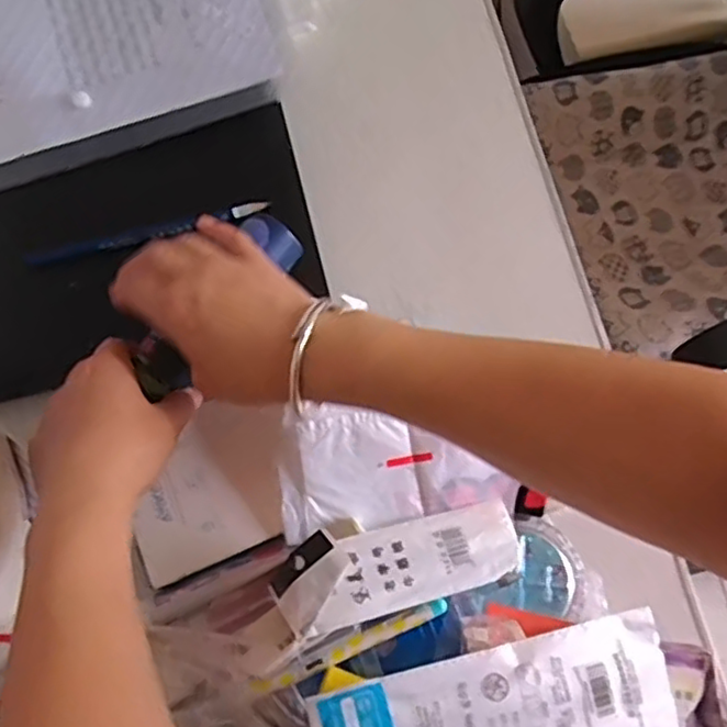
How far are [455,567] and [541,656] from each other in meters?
0.068

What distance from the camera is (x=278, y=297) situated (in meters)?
0.374

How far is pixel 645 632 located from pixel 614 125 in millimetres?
750

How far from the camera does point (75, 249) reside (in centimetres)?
49.4

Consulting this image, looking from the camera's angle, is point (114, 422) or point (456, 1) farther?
point (456, 1)

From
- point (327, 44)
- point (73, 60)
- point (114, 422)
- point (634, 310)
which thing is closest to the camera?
point (114, 422)

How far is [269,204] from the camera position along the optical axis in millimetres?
509

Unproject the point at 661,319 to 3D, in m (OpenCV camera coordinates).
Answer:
(0.355, -0.053, 0.844)

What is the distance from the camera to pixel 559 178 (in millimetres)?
953

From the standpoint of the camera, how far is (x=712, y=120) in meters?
0.980

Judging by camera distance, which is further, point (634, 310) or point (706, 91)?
point (706, 91)

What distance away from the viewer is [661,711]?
0.403 meters

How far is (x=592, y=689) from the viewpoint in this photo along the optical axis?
39.5 centimetres

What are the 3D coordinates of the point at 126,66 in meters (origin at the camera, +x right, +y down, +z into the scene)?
(-0.173, -0.218, 0.519)

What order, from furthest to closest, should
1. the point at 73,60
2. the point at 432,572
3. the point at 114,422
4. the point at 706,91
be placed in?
1. the point at 706,91
2. the point at 73,60
3. the point at 432,572
4. the point at 114,422

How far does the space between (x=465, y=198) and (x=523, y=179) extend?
0.151ft

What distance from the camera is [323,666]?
409mm

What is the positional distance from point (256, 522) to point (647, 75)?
851 millimetres

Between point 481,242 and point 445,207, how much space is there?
41 millimetres

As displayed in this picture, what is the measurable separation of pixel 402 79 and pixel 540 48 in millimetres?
523

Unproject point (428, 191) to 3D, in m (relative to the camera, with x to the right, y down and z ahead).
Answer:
(0.051, -0.133, 0.548)

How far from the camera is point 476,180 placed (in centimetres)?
54.7

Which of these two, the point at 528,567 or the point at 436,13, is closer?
the point at 528,567
